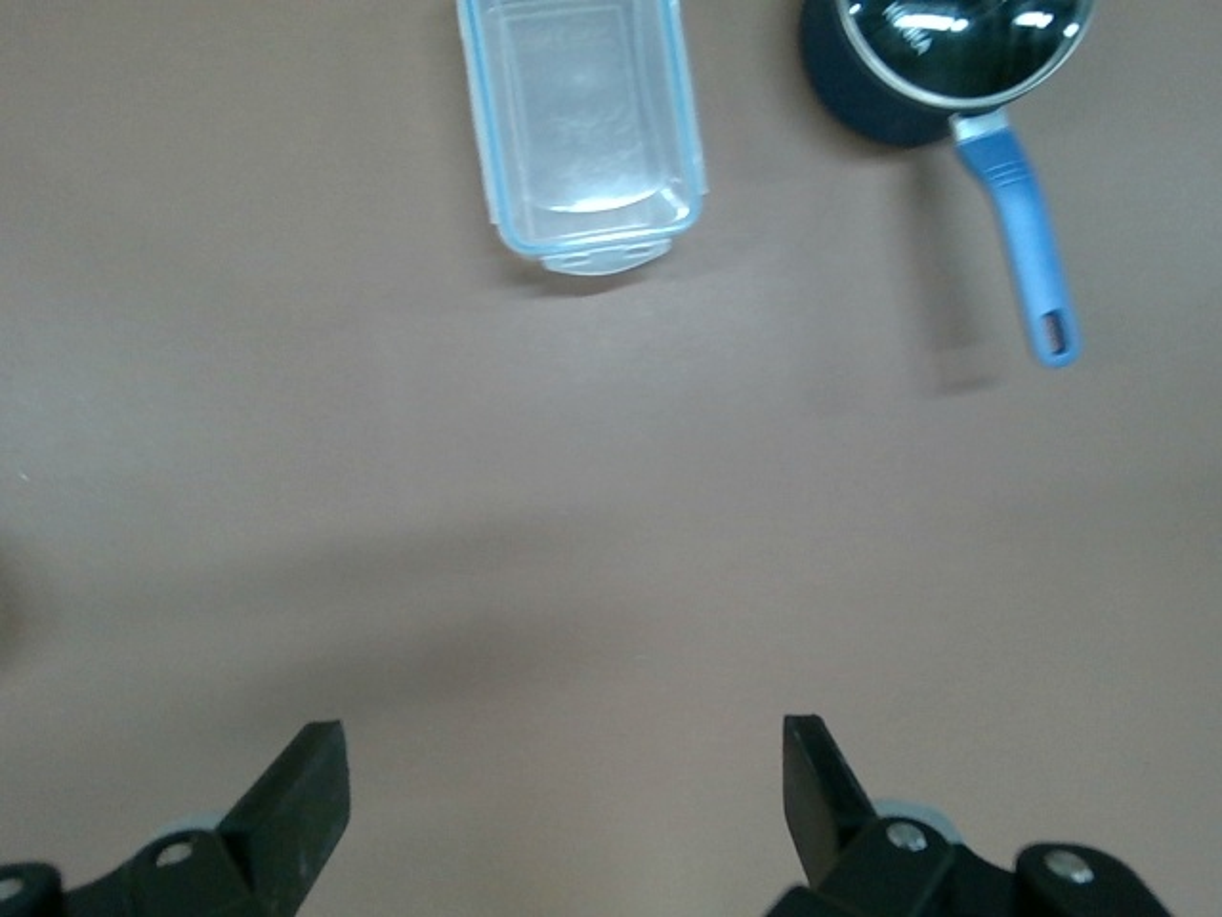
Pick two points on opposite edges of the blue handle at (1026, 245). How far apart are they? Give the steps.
True size ≈ 17.0 cm
Opposite edges: (980, 117), (1069, 361)
Apparent size = √((1069 - 980)² + (361 - 117)²) = 260 px
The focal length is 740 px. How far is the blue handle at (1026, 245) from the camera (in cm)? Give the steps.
Distance = focal length · true size / apparent size = 740 · 17.0 / 260 = 48.4 cm
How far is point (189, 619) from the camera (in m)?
0.536
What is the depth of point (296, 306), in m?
0.526
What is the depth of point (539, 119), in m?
0.480
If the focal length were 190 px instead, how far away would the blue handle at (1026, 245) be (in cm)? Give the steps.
Distance = focal length · true size / apparent size = 190 · 17.0 / 260 = 12.4 cm
